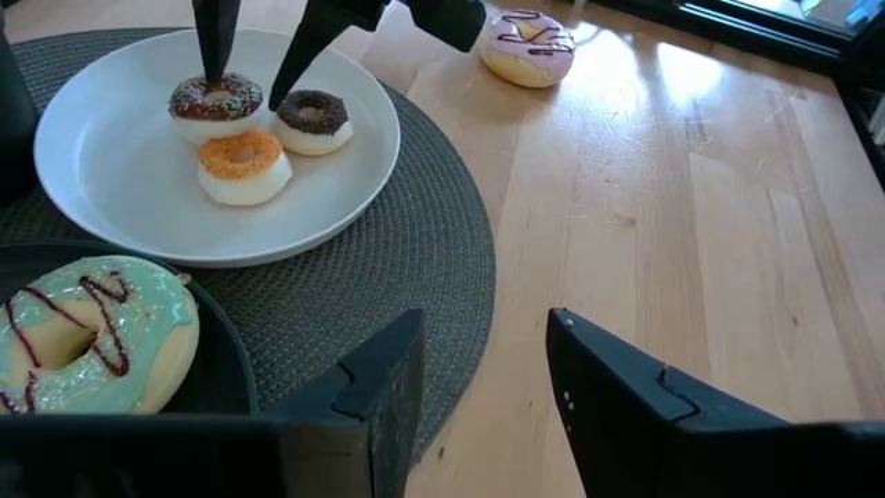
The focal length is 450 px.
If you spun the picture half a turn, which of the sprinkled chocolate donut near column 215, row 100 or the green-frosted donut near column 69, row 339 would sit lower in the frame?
the sprinkled chocolate donut

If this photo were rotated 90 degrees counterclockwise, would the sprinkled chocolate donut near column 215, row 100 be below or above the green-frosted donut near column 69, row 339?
above

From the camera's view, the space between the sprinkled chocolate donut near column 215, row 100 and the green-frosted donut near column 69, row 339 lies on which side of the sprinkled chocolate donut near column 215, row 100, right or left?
left

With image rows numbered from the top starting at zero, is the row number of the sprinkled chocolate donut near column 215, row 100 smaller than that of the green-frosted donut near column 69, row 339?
yes

